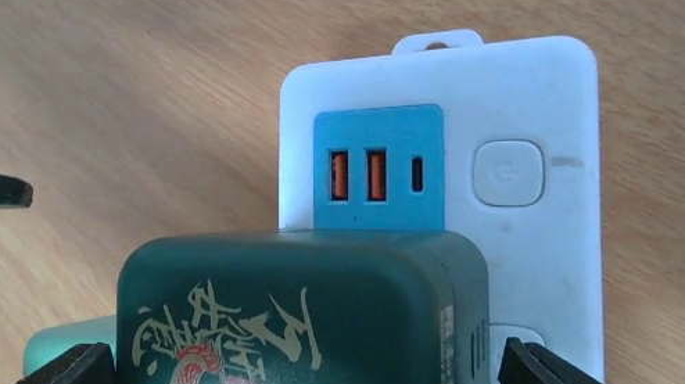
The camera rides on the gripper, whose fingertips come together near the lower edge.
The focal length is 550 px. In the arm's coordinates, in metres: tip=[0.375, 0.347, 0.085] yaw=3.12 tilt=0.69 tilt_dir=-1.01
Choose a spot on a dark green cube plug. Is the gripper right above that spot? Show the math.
Dark green cube plug: pixel (296, 323)
Going straight down, the gripper lands at: (307, 372)
Offset right in the picture ≈ 0.007 m (as if seen from straight overhead; perspective puts the point's pixel left of the landing spot)
Offset up in the picture ≈ 0.011 m
Picture right, in the arm's axes = (cos(yaw), sin(yaw)) = (cos(3.12), sin(3.12)) = (-1.000, 0.022)
Picture up, in the arm's axes = (-sin(yaw), cos(yaw)) = (-0.022, -1.000)
Move = offset right × picture right + offset up × picture up = 0.007 × (-1.000, 0.022) + 0.011 × (-0.022, -1.000) = (-0.007, -0.011) m
New position = tip + move = (0.375, 0.347) + (-0.007, -0.011) = (0.368, 0.336) m
Length of the move = √((-0.007)² + (-0.011)²) = 0.013 m
Lined up (within 0.02 m)? 0.013 < 0.02, so yes
